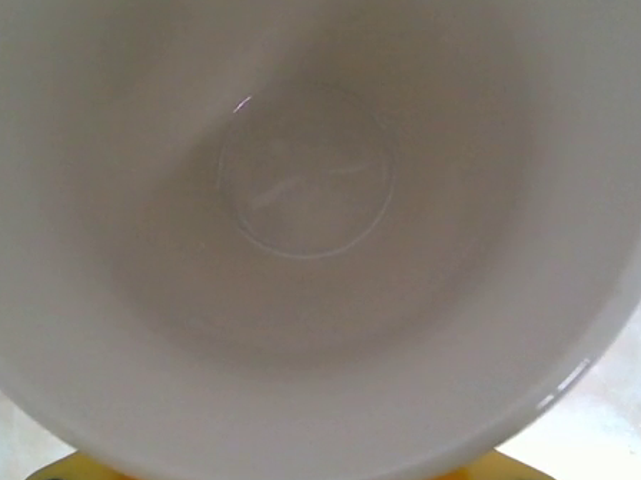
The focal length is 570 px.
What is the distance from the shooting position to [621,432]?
17.8cm

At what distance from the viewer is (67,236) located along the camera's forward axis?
0.077 metres

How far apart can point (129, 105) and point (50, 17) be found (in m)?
0.024

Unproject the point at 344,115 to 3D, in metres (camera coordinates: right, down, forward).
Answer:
(0.006, -0.030, 0.134)

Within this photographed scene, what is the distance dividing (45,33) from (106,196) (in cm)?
2.7

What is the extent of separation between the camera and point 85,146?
8.5 centimetres

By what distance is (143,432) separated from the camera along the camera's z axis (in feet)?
0.193

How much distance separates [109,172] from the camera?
0.091 m

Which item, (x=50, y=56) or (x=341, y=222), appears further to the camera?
(x=341, y=222)

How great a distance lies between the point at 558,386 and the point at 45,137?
0.234 feet

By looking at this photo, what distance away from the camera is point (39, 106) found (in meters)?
0.075

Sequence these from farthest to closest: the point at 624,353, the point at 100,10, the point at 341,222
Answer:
the point at 624,353 > the point at 341,222 > the point at 100,10

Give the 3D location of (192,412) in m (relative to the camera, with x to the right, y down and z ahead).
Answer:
(-0.015, 0.019, 0.064)

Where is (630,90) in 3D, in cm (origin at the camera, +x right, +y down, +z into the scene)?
(3.4, -1.7, 6.3)

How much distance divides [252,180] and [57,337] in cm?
7.8

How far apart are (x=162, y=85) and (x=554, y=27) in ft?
0.218

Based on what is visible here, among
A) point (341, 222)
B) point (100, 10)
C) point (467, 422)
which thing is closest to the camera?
point (467, 422)

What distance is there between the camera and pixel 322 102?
0.442 ft

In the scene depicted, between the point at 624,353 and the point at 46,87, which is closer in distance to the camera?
the point at 46,87

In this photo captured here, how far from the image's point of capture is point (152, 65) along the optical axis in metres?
0.097

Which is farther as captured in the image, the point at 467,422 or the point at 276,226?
the point at 276,226

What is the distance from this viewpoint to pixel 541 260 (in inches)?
2.70
